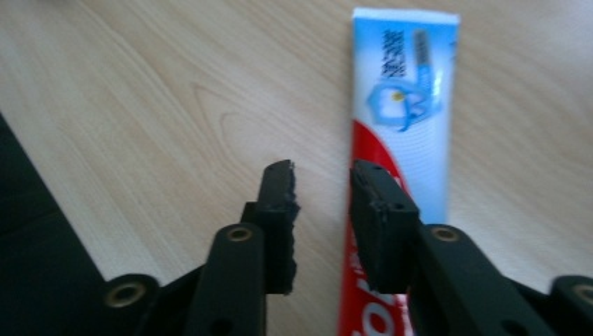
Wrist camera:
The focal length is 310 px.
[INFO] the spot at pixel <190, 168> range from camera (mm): 166
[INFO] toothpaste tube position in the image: <402, 105>
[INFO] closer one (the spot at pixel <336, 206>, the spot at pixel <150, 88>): spot at pixel <336, 206>
